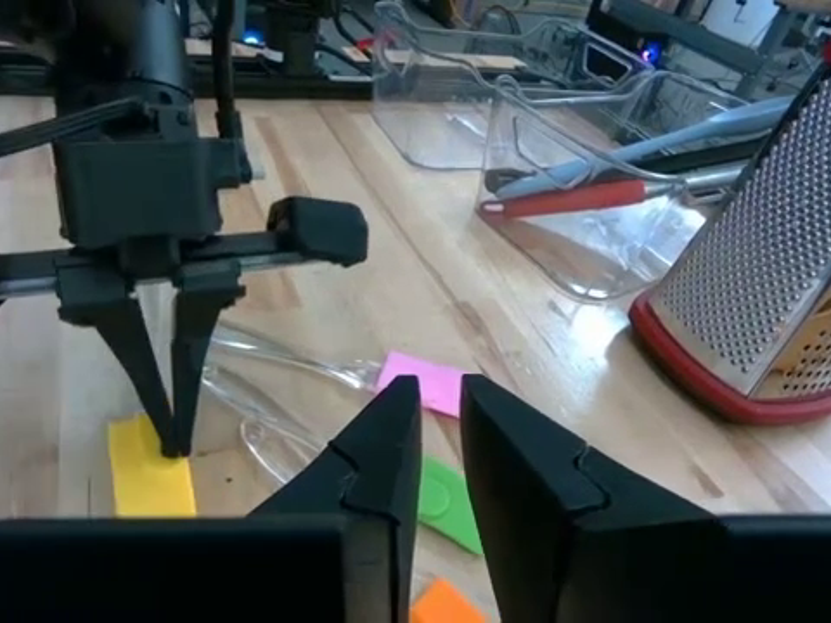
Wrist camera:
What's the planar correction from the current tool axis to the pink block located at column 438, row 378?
Right 11 millimeters and down 93 millimeters
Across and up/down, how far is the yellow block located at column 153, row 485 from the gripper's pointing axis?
Left 118 millimeters and down 102 millimeters
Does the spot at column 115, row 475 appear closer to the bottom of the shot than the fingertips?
Yes
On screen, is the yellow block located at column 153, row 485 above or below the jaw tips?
Below
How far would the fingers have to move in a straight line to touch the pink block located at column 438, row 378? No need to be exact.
213 millimeters
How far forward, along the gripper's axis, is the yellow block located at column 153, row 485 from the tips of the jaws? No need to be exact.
106 millimeters
